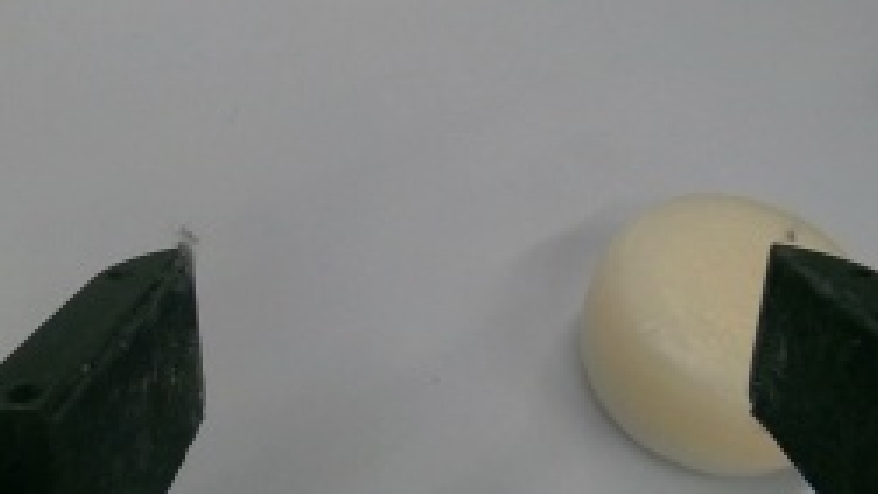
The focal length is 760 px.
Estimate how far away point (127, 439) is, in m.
0.078
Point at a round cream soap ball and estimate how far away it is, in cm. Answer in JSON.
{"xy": [669, 324], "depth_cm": 16.5}
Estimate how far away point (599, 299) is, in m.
0.177
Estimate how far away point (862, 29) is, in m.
0.297
